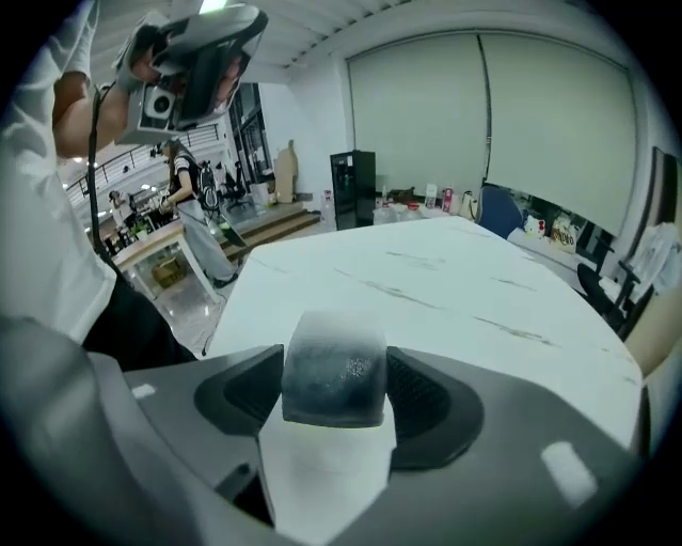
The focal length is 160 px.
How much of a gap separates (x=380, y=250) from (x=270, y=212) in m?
3.324

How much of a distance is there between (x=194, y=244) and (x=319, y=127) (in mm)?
2720

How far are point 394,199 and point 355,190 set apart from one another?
695mm

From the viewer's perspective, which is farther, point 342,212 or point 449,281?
point 342,212

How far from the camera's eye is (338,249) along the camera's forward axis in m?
0.381

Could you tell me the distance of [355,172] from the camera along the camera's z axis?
67.57 inches

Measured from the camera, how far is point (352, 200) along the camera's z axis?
196.2cm

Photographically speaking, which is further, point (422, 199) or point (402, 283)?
point (422, 199)

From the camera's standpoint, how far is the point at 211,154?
5.399 m

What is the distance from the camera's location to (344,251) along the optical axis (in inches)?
14.62

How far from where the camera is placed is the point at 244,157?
5088 mm

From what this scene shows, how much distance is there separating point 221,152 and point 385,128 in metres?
8.528

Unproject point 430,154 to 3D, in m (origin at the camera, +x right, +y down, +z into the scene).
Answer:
(1.169, -1.529, 1.645)

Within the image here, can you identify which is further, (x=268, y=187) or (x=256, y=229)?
(x=268, y=187)

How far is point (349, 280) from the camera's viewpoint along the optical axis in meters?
0.288

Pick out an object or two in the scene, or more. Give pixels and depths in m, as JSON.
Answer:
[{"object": "table", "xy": [446, 287], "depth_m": 0.249}]

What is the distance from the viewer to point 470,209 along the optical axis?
4.964 ft

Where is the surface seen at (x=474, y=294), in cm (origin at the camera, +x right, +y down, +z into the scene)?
(22.9, 3.8, 23.1)
